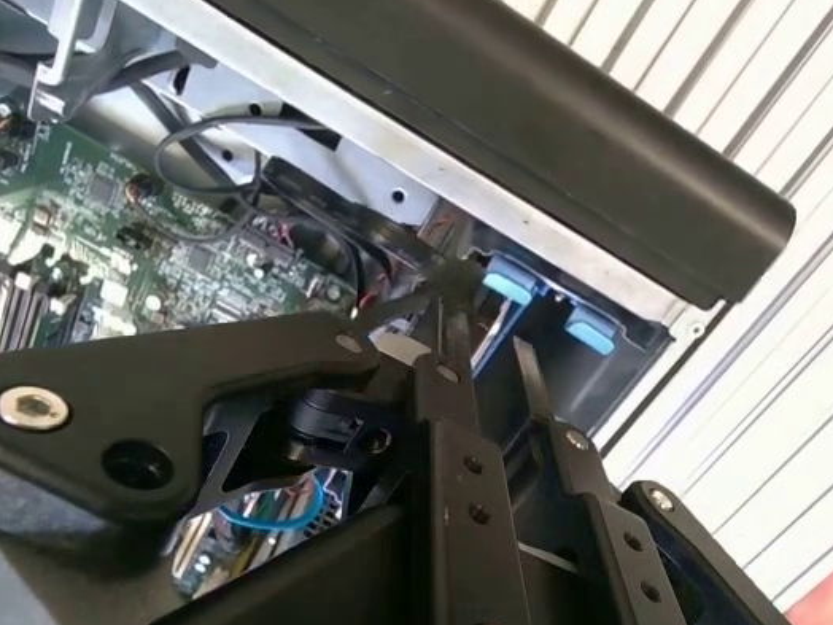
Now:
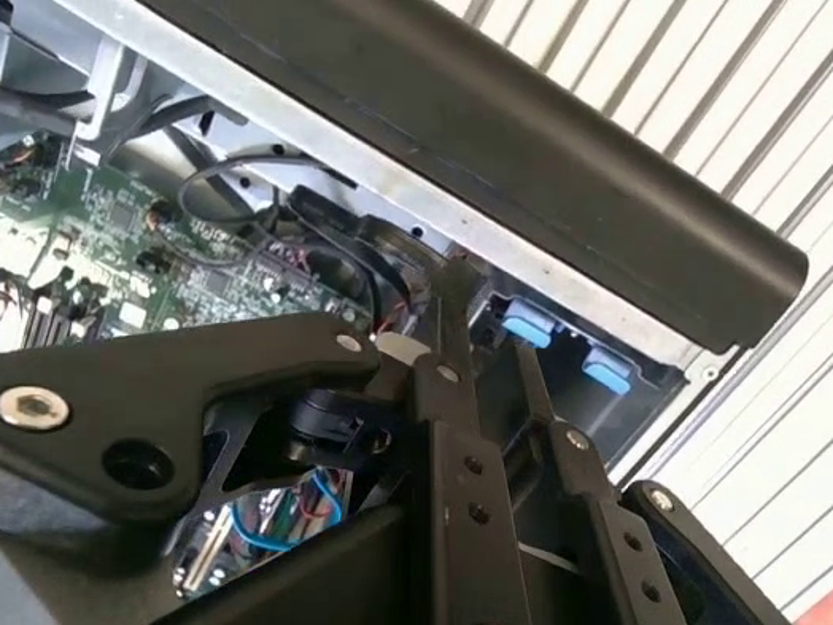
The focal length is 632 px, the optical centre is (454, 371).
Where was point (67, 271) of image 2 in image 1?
[48, 248]
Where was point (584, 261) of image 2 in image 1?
[564, 210]
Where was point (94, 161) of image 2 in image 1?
[58, 109]
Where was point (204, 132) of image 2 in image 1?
[178, 92]
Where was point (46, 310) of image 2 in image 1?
[25, 287]
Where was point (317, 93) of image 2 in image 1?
[286, 31]
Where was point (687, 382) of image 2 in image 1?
[672, 340]
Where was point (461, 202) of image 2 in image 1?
[438, 149]
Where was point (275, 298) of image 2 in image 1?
[259, 274]
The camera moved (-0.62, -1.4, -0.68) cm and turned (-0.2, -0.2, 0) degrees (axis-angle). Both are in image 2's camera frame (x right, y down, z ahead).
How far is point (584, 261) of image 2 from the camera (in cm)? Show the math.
Same point in image 1: (564, 210)
Lens distortion: small
Corrected for the turn = (564, 210) rotated by (0.2, 0.2, 0) degrees = (566, 208)
Disparity in y = 208 - 261 = -53 px
Pixels from centre = 208 - 371 = -163 px
Depth = (focal length × move down - pixels from centre × move ahead) / disparity = (632 × (-1.4) - (-163) × (-0.68)) / (-53) = (-884.8 - 110.84) / (-53) = -995.64 / (-53) = 18.8 cm
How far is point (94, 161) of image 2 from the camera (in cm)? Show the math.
Same point in image 1: (58, 109)
Lens distortion: small
Corrected for the turn = (58, 109) rotated by (0.2, 0.2, 0) degrees = (60, 107)
Disparity in y = 107 - 161 = -54 px
Pixels from centre = 107 - 371 = -264 px
Depth = (focal length × move down - pixels from centre × move ahead) / disparity = (632 × (-1.4) - (-264) × (-0.68)) / (-54) = (-884.8 - 179.52) / (-54) = -1064.32 / (-54) = 19.7 cm
